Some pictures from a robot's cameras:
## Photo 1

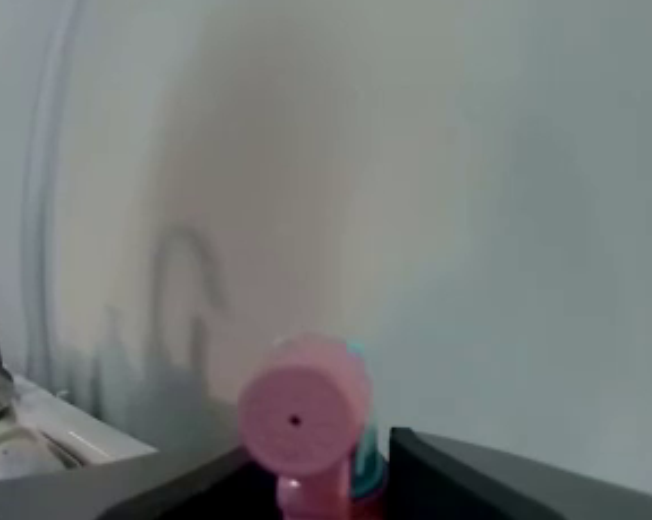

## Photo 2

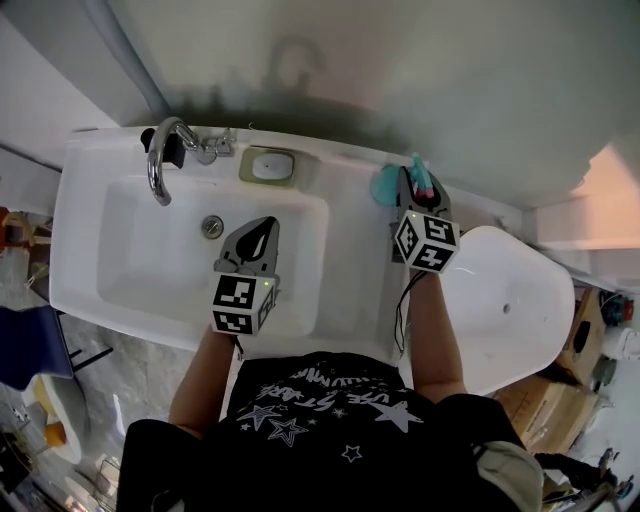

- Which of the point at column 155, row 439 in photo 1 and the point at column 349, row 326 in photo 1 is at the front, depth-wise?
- Closer: the point at column 349, row 326 in photo 1
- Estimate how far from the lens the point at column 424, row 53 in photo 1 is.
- Maybe 27.0 centimetres.
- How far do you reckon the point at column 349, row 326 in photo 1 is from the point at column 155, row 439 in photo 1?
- roughly 34.6 centimetres
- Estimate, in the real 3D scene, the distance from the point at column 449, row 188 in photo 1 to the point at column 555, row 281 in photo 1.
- It comes to 11.5 centimetres.
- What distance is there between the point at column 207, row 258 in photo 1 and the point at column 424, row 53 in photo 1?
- I get 30.3 centimetres.
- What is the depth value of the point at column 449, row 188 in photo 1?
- It's 26.8 centimetres away.
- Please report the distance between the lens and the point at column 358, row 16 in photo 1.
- It's 29.3 centimetres away.
